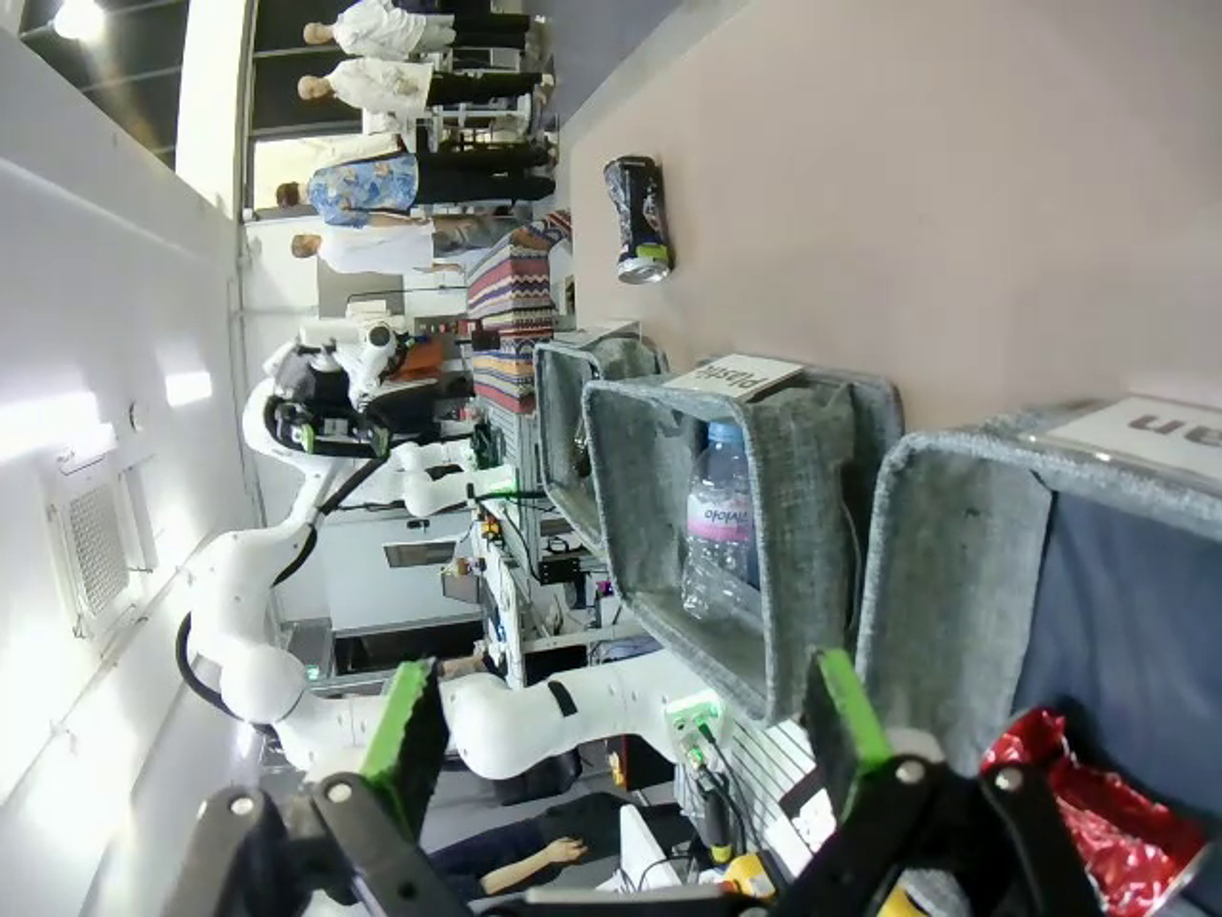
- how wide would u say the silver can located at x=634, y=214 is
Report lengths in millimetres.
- 48 mm.
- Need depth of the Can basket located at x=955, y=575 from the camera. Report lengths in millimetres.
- 320 mm.
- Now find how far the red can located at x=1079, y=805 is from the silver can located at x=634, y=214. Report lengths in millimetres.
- 628 mm.
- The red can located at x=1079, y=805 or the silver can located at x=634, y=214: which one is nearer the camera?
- The red can.
